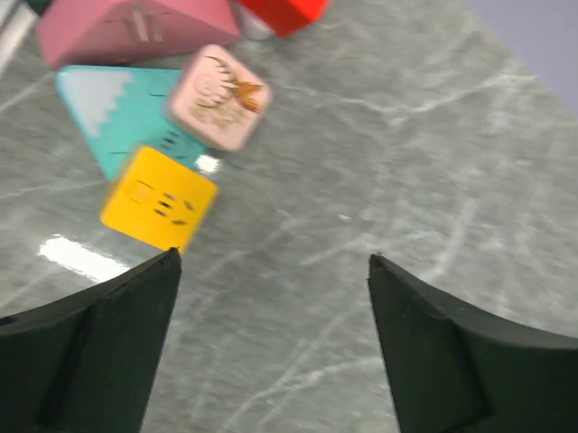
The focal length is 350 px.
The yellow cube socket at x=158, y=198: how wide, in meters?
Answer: 0.060 m
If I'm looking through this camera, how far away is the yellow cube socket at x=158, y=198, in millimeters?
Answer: 238 mm
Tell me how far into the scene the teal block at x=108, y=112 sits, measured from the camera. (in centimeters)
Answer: 26.4 cm
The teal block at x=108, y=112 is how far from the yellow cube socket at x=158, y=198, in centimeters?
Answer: 8.6 cm
